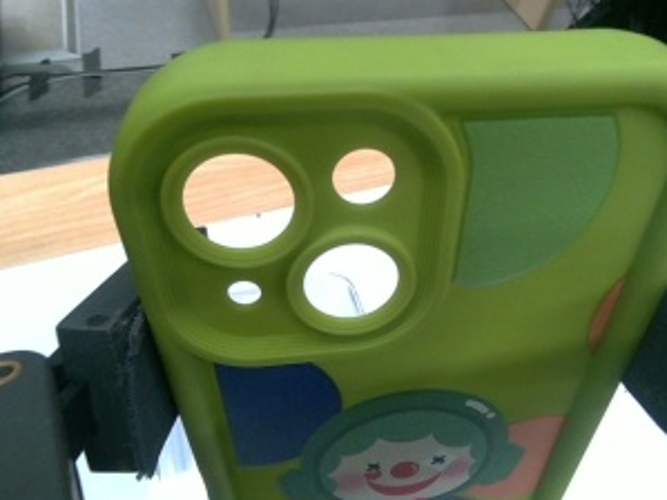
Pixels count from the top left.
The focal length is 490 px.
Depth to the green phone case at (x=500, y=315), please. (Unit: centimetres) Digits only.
7.3

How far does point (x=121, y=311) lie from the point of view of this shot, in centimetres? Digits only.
7.1

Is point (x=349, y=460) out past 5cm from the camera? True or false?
True.

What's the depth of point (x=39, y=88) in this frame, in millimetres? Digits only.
1454

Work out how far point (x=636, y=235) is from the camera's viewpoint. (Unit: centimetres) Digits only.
6.7

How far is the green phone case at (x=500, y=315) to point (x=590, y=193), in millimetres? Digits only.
22

